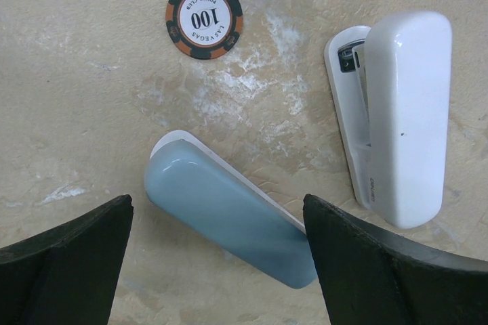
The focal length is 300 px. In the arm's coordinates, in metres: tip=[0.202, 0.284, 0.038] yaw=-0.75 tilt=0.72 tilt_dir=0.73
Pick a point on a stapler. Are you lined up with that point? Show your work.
Stapler: pixel (404, 115)
Spot straight below the gripper: (215, 218)
Offset right in the image ≈ 0.078 m
Offset up in the image ≈ 0.050 m
Image right, in the arm's axes = (cos(yaw), sin(yaw)) = (cos(-0.75), sin(-0.75)) = (0.732, -0.682)
Image up, in the arm's axes = (-sin(yaw), cos(yaw)) = (0.682, 0.732)
Move = offset right × image right + offset up × image up = 0.078 × (0.732, -0.682) + 0.050 × (0.682, 0.732) = (0.091, -0.017) m
Goal = tip + move = (0.202, 0.284) + (0.091, -0.017) = (0.293, 0.267) m
Distance to move = √(0.091² + (-0.017)²) = 0.093 m
Lined up (within 0.02 m)? 0.093 ≥ 0.02, so no
